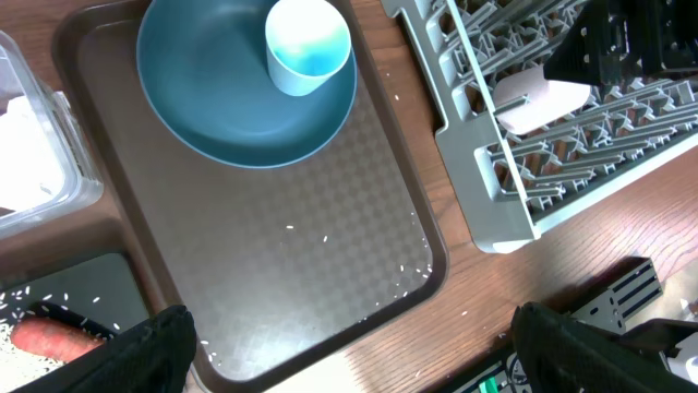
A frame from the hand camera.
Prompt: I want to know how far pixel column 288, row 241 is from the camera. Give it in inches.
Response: Close to 15.0 in.

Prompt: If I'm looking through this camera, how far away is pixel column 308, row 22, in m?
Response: 0.334 m from the camera.

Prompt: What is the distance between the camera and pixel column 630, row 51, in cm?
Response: Estimated at 26.3 cm.

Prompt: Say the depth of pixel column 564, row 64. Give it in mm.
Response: 311 mm or so.

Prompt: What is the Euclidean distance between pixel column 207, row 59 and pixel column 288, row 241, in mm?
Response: 208 mm or so.

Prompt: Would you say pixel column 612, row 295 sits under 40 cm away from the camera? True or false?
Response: false

